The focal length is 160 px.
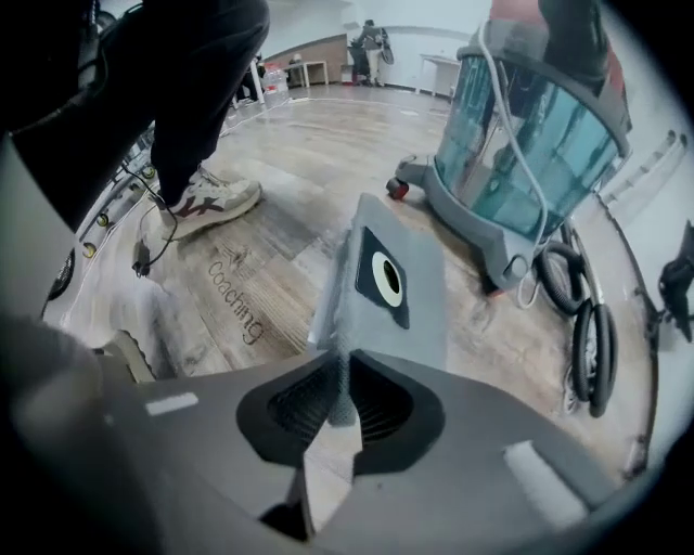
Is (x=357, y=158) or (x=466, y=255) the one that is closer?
(x=466, y=255)

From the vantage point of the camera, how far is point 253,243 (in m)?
0.325

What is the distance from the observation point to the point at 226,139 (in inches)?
31.39

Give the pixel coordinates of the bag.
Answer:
[407,314]

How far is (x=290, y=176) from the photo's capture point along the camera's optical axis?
1.473 feet

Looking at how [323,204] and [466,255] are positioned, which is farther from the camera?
[323,204]

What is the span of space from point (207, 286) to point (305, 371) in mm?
337

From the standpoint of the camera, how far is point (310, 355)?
9.7cm

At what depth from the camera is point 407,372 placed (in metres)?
0.072

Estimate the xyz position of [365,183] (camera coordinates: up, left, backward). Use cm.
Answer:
(24.0, -4.8, -41.8)

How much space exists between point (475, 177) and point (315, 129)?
84.4cm

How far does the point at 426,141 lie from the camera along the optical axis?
0.611 metres

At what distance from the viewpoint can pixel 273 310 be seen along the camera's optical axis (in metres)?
0.257

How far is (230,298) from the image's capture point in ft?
0.873

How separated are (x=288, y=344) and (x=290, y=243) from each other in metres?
0.194

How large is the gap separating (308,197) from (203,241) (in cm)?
29.6

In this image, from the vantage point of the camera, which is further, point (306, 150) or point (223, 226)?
point (306, 150)

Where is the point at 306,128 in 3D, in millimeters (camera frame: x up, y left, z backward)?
(768, 225, -703)
